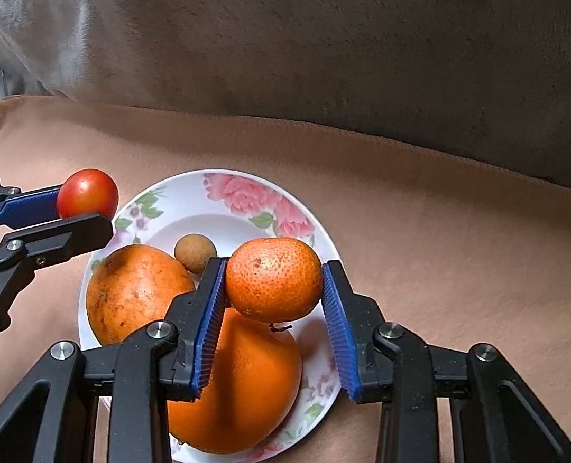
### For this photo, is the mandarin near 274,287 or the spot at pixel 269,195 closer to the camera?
Pretty sure it's the mandarin near 274,287.

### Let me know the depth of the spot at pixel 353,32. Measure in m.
0.115 m from the camera.

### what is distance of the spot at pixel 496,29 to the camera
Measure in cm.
8.4 cm from the camera.

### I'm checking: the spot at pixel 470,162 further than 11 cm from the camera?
yes

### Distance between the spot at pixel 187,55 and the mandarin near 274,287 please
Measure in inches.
That's roughly 5.3 in.

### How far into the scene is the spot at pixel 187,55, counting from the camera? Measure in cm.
Roughly 15.5 cm from the viewpoint.

